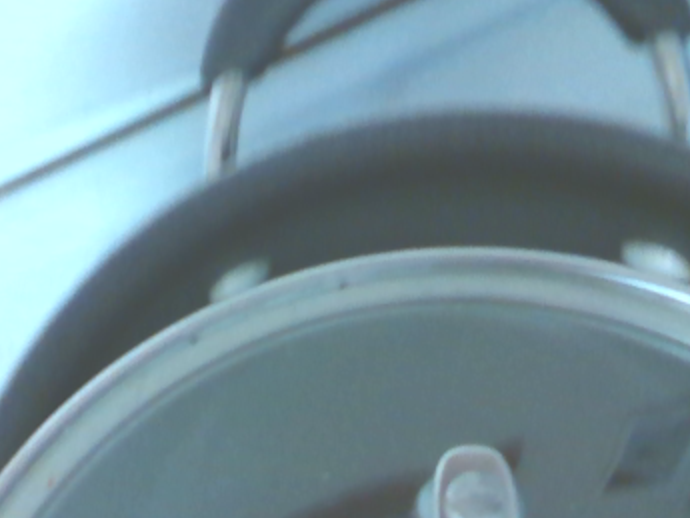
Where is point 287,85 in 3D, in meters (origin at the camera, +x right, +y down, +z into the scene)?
(-0.014, -0.042, 0.294)

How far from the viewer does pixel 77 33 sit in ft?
0.862

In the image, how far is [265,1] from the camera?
0.712 feet

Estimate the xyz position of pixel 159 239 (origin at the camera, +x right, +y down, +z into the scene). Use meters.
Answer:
(-0.029, -0.003, 0.188)

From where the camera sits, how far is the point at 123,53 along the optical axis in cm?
27.2

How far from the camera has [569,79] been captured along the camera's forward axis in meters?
0.297

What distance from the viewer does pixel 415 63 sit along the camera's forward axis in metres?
0.297

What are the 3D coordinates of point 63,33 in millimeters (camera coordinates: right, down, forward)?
(-61, -49, 261)

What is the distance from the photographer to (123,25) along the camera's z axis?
26.6 cm

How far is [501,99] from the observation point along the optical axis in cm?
29.7

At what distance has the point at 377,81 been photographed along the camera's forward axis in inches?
11.65

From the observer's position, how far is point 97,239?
28.9cm

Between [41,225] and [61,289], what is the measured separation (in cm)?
1.6
